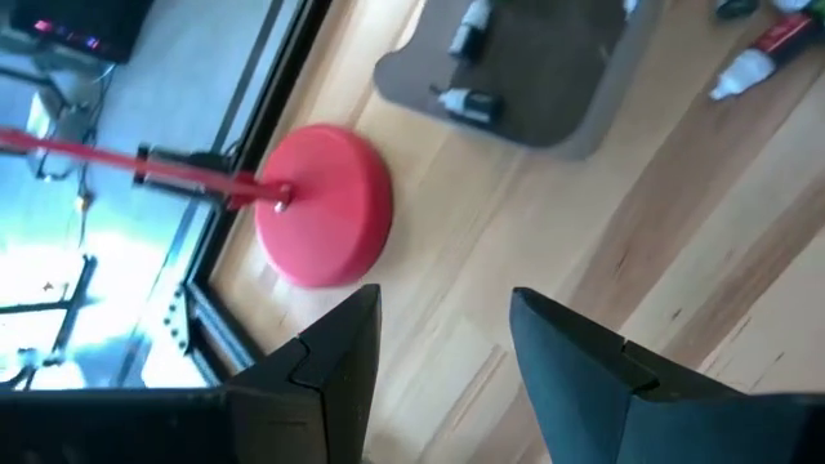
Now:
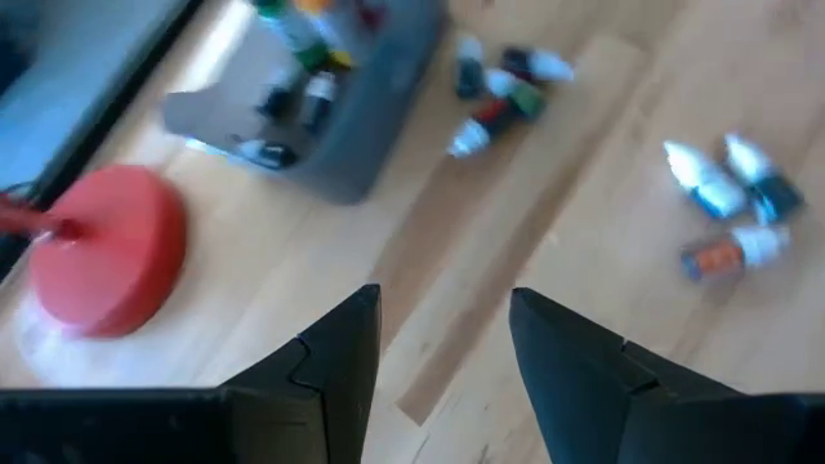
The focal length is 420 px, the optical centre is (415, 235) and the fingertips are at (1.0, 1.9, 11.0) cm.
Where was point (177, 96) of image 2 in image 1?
[385, 59]
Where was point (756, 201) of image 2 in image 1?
out of view
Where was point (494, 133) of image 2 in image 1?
[781, 63]
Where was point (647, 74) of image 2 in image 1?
out of view
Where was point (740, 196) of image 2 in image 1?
out of view
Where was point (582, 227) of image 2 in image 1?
out of view
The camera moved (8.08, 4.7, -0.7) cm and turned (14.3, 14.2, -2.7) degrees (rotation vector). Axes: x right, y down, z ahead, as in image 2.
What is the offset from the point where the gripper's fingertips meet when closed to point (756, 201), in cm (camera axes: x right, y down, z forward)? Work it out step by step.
Match in image 1: out of view, so can't triangulate
Estimated depth ~ 21.7 cm
Right of the camera ~ 17.9 cm
Down from the camera ~ -1.8 cm
Offset = (right, down, depth) - fingertips = (17.9, -1.8, 21.7) - (1.0, 1.9, 11.0) = (16.9, -3.7, 10.7) cm
Between the fingers? no
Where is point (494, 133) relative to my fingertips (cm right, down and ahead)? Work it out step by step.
Match in image 1: (781, 63)
Lens distortion: small
With the camera's turn undone = (781, 63) rotated by (-14.3, -14.2, 2.7) degrees = (618, 204)
Parallax in x = 618 - 494 = 124 px
Pixels from centre = 618 - 415 = 203 px
Depth = (focal length * move right - pixels from centre * move ahead) / parallax = (420 * 8.08 - 203 * (-0.7)) / 124 = (3393.6 - (-142.1)) / 124 = 3535.7 / 124 = 28.5 cm
Right of the camera = (x - centre x) * depth / focal length = (494 - 415) * 28.5 / 420 = 5.4 cm
Down from the camera = (y - centre y) * depth / focal length = (133 - 235) * 28.5 / 420 = -6.9 cm
Offset = (right, down, depth) - fingertips = (5.4, -6.9, 28.5) - (1.0, 1.9, 11.0) = (4.4, -8.8, 17.5) cm
Between the fingers? no
